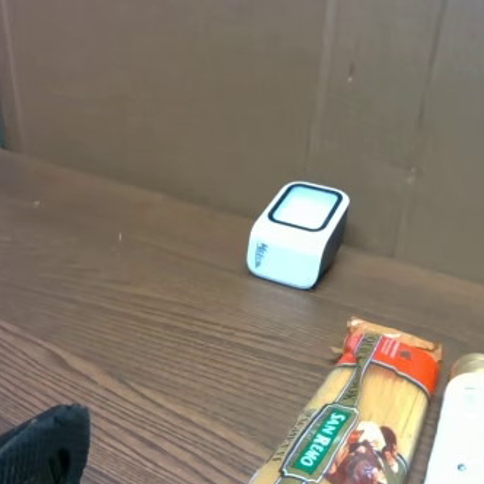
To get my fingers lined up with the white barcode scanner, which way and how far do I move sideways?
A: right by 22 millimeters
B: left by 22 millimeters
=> B
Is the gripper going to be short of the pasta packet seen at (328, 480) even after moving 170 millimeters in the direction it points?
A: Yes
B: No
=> B
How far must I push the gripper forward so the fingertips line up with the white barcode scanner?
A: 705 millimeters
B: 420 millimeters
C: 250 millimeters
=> B
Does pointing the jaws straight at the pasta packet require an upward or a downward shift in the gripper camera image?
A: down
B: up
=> A
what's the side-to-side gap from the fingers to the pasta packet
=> Right by 8 millimeters.
